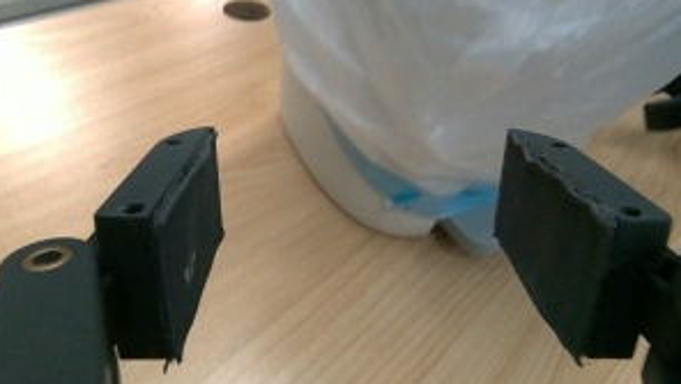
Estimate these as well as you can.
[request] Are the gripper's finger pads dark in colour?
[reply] Yes, they're black
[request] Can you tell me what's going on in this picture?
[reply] Two black gripper fingers are spread apart in front of a white container covered with translucent plastic, standing on a light wood-grain surface.
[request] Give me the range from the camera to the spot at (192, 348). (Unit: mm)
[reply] 249 mm
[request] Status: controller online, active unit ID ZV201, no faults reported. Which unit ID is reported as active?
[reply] The active unit ID is ZV201.
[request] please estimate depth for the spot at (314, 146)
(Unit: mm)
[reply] 327 mm
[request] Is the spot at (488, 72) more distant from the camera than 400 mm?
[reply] no
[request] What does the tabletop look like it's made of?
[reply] Light-coloured wood
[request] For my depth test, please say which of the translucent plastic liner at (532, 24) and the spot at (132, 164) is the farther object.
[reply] the spot at (132, 164)
